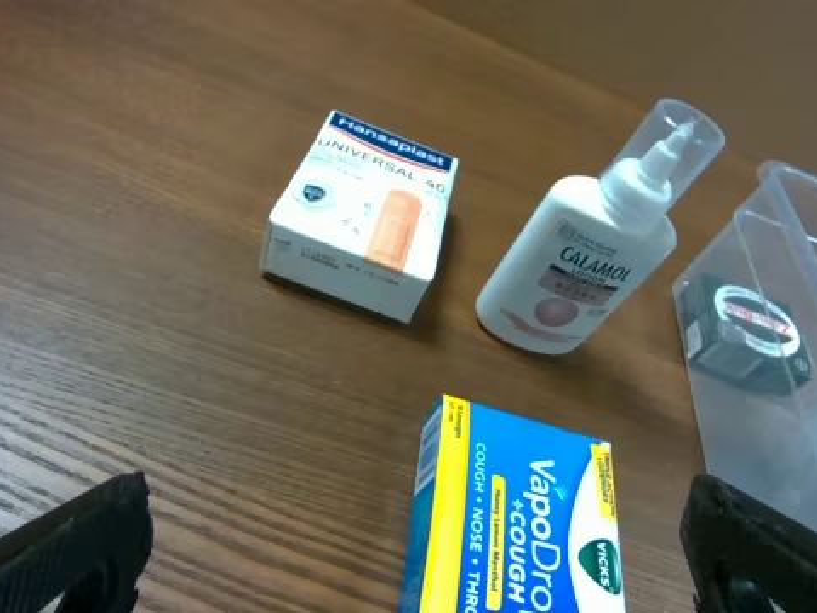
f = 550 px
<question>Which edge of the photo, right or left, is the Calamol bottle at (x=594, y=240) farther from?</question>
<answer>left</answer>
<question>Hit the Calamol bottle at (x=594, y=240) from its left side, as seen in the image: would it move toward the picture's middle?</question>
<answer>no</answer>
